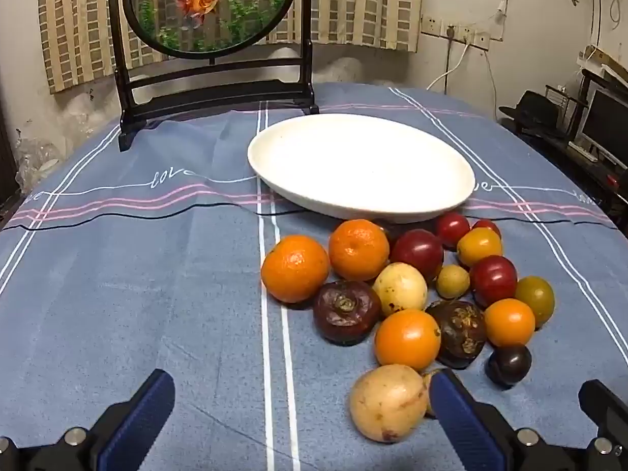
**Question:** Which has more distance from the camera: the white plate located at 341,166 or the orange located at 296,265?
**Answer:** The white plate.

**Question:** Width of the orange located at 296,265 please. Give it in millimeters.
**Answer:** 38 millimeters.

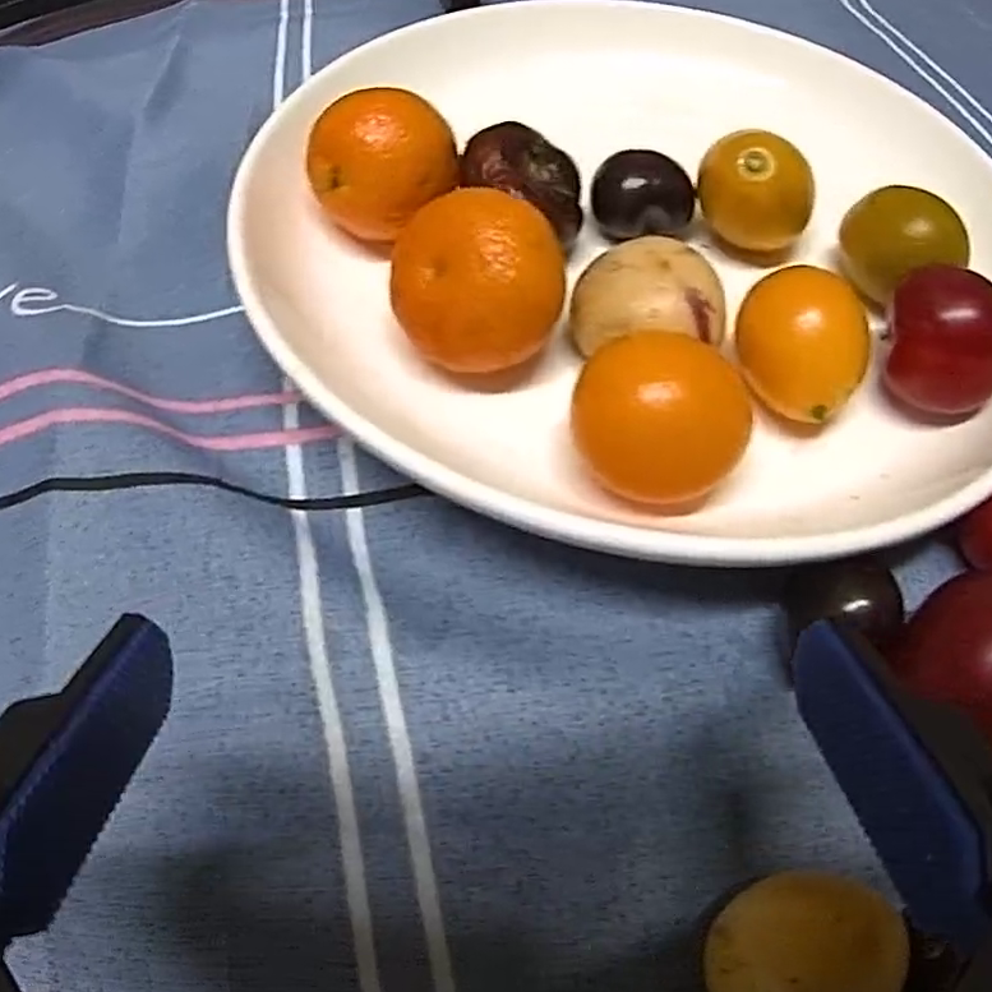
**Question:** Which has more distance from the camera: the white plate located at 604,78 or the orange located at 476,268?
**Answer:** The white plate.

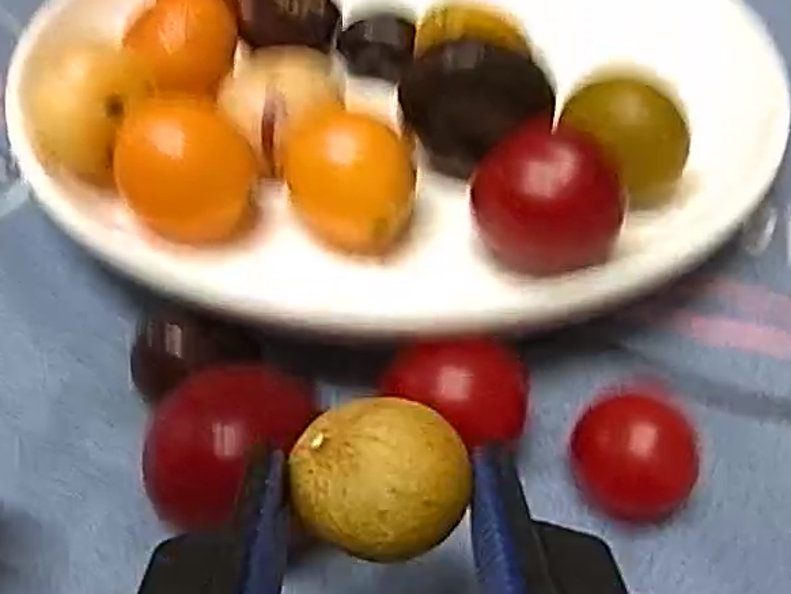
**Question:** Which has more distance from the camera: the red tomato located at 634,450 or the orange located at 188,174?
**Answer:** The orange.

